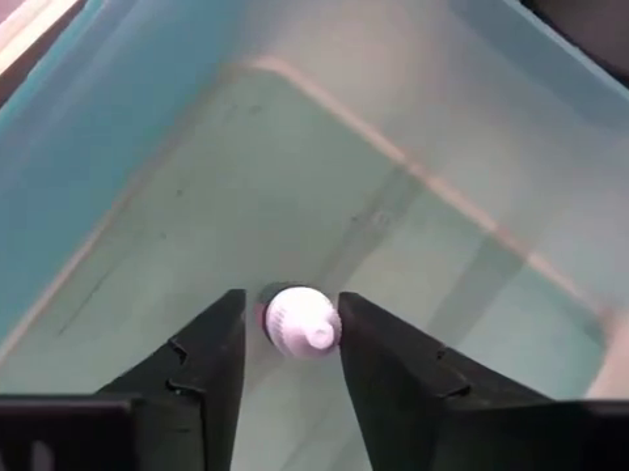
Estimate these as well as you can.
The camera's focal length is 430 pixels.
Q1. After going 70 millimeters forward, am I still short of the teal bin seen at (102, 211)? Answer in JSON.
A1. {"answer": false}

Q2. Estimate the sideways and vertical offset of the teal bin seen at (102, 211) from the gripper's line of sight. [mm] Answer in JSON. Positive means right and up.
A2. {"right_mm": -60, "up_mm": 18}

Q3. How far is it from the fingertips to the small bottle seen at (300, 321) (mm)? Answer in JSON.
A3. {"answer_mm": 8}

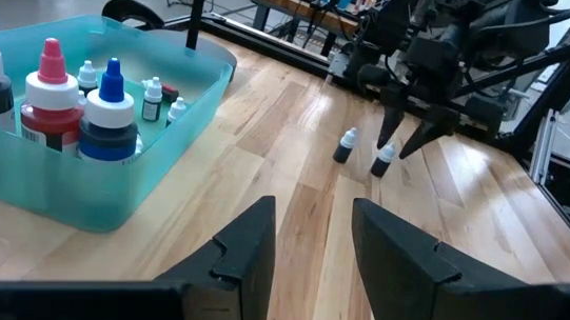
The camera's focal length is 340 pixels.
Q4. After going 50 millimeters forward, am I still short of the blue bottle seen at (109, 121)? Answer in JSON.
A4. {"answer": true}

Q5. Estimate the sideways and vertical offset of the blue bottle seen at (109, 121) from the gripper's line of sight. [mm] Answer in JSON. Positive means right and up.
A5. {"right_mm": -123, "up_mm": 3}

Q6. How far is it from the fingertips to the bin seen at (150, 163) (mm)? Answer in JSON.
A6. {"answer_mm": 198}

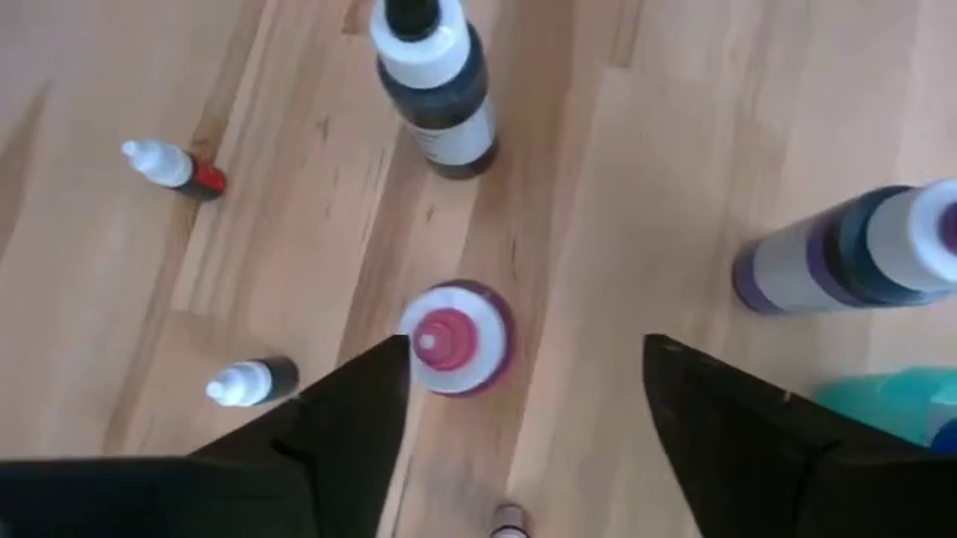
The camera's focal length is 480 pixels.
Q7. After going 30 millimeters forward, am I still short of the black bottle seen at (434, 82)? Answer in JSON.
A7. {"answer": true}

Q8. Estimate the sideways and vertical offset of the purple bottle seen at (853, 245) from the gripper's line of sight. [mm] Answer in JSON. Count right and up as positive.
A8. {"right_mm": 93, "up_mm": 15}

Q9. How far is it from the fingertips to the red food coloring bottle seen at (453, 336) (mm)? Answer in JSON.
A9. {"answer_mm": 21}

